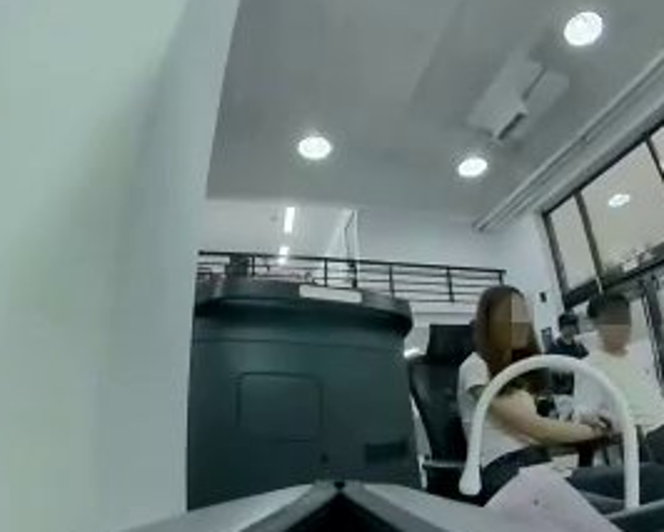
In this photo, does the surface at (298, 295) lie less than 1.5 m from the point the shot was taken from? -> Yes
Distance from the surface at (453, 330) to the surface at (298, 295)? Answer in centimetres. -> 102.6 cm
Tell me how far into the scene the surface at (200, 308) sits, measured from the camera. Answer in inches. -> 25.1 in
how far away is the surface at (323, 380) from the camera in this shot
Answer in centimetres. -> 67.5 cm
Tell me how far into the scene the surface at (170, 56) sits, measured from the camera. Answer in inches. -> 8.9 in
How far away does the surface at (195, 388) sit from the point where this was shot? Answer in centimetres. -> 58.9 cm
